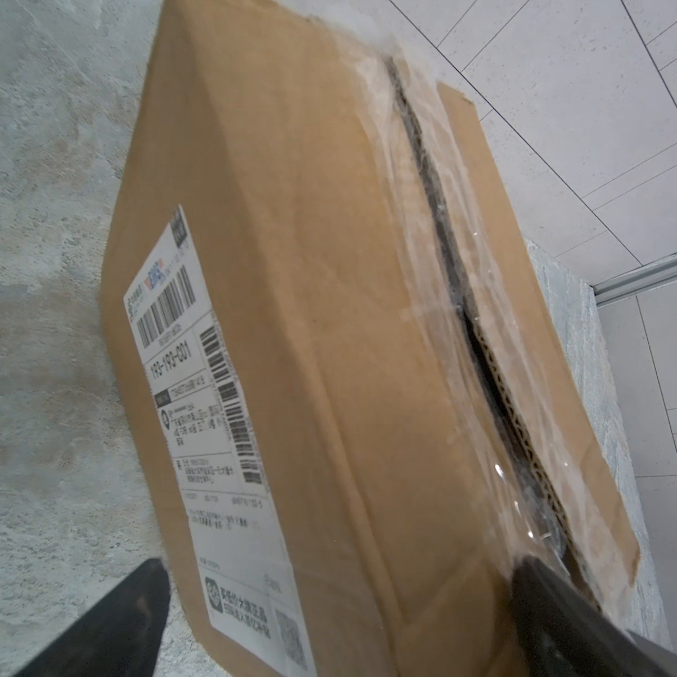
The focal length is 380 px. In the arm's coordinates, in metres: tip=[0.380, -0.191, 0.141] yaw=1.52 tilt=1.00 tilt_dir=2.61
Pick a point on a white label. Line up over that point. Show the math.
White label: at (245, 570)
Spot straight below the gripper: (334, 580)
Gap right in the image: about -0.007 m
Gap up in the image: about 0.000 m
Image right, in the arm's axes = (cos(yaw), sin(yaw)) = (cos(1.52), sin(1.52)) = (0.051, 0.999)
Image up, in the arm's axes = (-sin(yaw), cos(yaw)) = (-0.999, 0.051)
Move = gap right * image right + gap up * image up = -0.007 * (0.051, 0.999) + 0.000 * (-0.999, 0.051) = (0.000, -0.007) m
Goal = tip + move = (0.380, -0.191) + (0.000, -0.007) = (0.380, -0.198) m
Length of the move = sqrt(0.000^2 + (-0.007)^2) = 0.007 m
Lined up to begin with (within 0.02 m)? 0.007 < 0.02, so yes
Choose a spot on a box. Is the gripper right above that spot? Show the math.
Box: at (369, 452)
Spot straight below the gripper: (334, 580)
Gap right in the image: about -0.008 m, ignoring height (the point only appears right of the landing spot because of the viewpoint)
Gap up in the image: about 0.025 m
Image right, in the arm's axes = (cos(yaw), sin(yaw)) = (cos(1.52), sin(1.52)) = (0.051, 0.999)
Image up, in the arm's axes = (-sin(yaw), cos(yaw)) = (-0.999, 0.051)
Move = gap right * image right + gap up * image up = -0.008 * (0.051, 0.999) + 0.025 * (-0.999, 0.051) = (-0.025, -0.007) m
Goal = tip + move = (0.380, -0.191) + (-0.025, -0.007) = (0.355, -0.198) m
Length of the move = sqrt((-0.025)^2 + (-0.007)^2) = 0.026 m
Lined up (within 0.02 m)? 0.026 >= 0.02, so no
